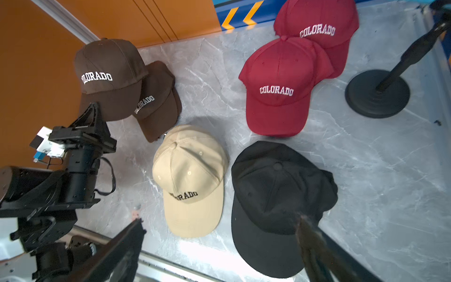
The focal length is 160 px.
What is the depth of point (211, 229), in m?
0.399
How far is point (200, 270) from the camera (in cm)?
38.3
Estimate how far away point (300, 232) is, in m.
0.092
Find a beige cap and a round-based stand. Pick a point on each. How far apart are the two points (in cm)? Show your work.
Beige cap: pixel (190, 159), depth ≈ 35.0 cm
Round-based stand: pixel (375, 104), depth ≈ 35.5 cm
Gap across the image ≈ 43.0 cm
Depth gap = 35.5 − 35.0 = 0.5 cm
Distance = √(gap across the image² + depth gap²) = √(43.0² + 0.5²) = 43.0 cm
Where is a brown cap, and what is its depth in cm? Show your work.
Pixel: (158, 108)
Opposite edges: (149, 142), (168, 69)
Apparent span = √((168 − 149)² + (142 − 69)²) = 75 px
Real span ≈ 25.2 cm
Distance = focal length × real span / apparent span = 160 × 25.2 / 75 = 53.8 cm
